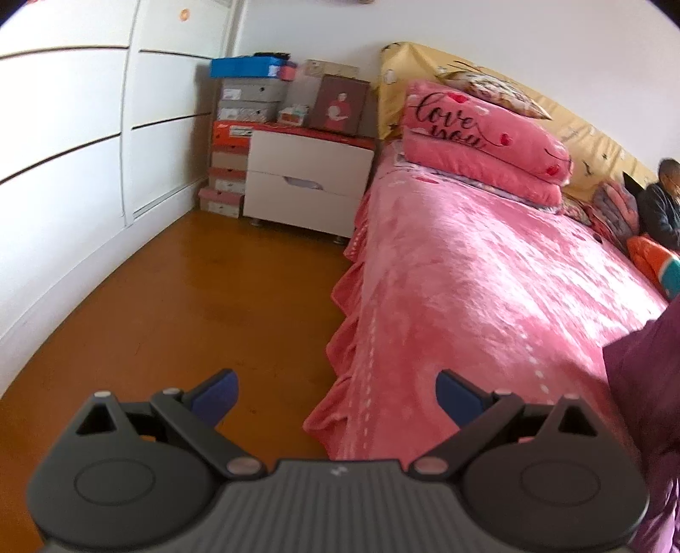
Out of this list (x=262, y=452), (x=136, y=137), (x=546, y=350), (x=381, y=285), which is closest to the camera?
(x=546, y=350)

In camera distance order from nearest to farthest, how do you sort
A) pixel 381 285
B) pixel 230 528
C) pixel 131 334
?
pixel 230 528 → pixel 381 285 → pixel 131 334

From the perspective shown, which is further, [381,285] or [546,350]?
[381,285]

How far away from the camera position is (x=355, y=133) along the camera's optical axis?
48.84 inches

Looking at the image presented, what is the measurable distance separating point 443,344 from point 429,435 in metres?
0.088

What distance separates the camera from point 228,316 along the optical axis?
2.649 feet

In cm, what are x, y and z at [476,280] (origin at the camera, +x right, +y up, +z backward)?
(15.5, 2.1, -33.3)

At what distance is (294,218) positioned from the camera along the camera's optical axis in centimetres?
121.6

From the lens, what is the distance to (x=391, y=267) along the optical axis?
422mm

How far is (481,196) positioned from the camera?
0.830m

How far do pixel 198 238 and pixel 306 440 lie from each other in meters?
0.875

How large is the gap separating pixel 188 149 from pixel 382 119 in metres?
0.837

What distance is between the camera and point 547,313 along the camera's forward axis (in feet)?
1.034

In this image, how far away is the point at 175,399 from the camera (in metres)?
0.089

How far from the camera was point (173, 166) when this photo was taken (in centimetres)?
107.9

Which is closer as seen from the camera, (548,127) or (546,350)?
(546,350)

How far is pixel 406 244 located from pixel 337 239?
0.859 m

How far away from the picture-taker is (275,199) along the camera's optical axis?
1.182 meters

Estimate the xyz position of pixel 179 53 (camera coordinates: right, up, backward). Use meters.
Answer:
(-0.595, 0.916, -0.802)

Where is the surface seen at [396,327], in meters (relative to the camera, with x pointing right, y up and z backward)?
(0.057, -0.028, -0.314)

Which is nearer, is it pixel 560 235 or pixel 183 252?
pixel 560 235

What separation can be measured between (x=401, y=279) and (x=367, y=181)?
0.870m

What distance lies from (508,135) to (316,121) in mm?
810
